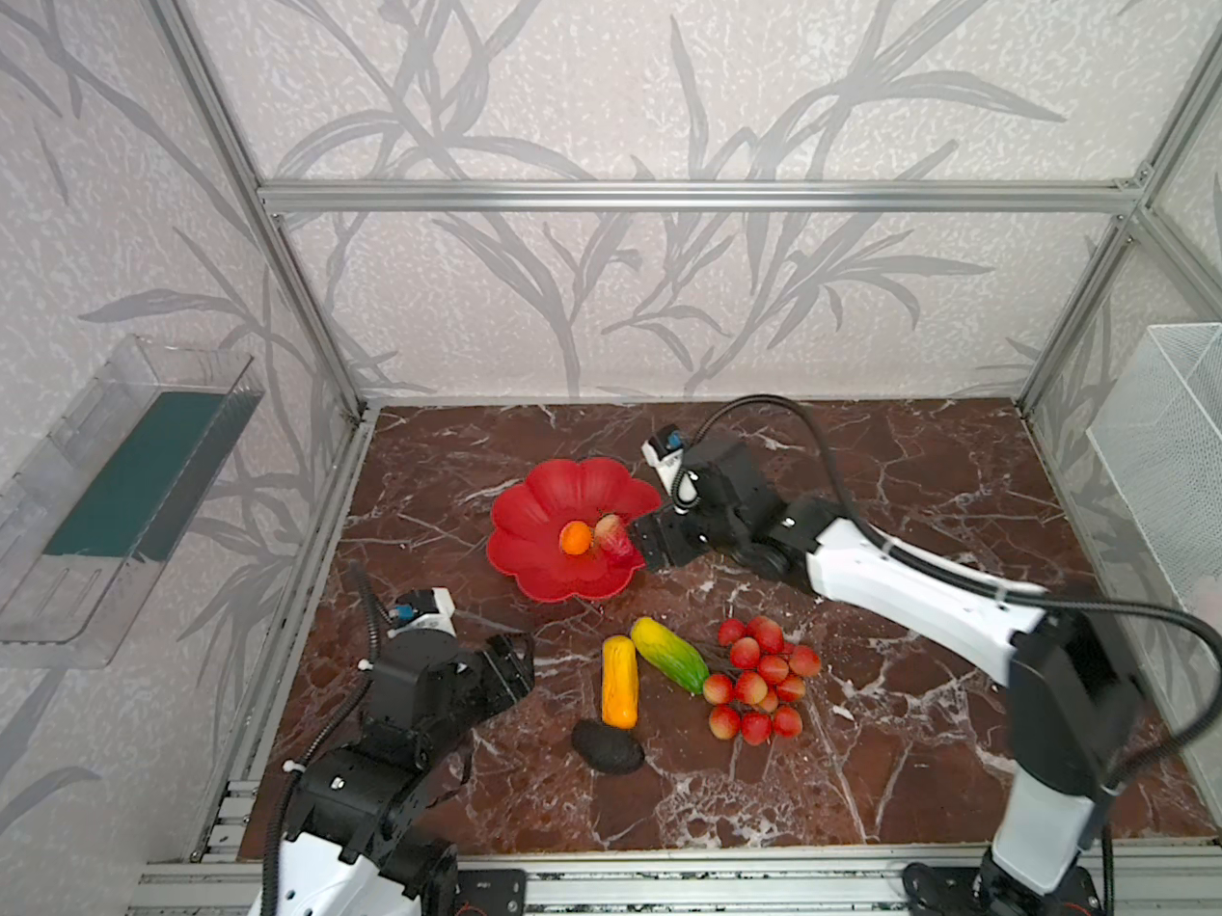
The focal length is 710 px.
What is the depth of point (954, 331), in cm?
117.8
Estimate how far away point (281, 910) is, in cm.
47.9
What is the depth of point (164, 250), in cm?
81.5
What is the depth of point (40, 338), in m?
0.65
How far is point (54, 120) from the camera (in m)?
0.67
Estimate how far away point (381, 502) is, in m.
1.11
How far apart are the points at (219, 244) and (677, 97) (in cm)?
61.7
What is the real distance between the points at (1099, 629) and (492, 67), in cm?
86.3
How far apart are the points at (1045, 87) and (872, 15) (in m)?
0.25
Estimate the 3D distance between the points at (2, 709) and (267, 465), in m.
0.46
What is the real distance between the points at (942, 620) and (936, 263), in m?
0.72
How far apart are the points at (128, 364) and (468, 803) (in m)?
0.62
